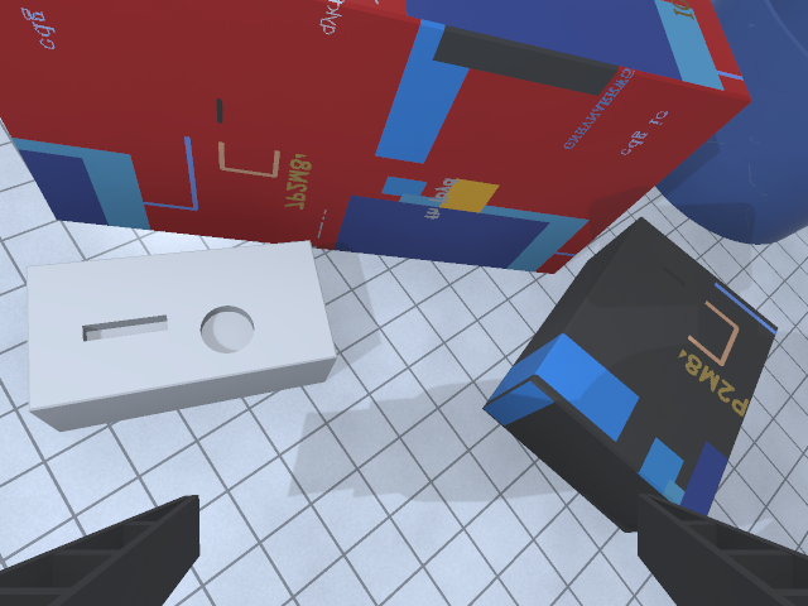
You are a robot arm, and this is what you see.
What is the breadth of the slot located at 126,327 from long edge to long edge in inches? 0.2 inches
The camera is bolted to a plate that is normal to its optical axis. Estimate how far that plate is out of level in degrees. 30 degrees
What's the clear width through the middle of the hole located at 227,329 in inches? 0.6 inches
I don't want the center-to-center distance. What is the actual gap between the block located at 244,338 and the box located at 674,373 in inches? 2.3 inches
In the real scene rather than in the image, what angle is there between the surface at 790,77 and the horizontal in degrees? 90 degrees
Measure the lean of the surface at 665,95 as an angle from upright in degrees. 0 degrees
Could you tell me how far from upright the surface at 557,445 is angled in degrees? 0 degrees
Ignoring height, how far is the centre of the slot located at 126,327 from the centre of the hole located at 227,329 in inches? 1.0 inches
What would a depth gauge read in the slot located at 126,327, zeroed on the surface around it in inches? 0.2 inches
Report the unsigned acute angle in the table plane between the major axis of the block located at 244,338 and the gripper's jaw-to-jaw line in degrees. 16 degrees
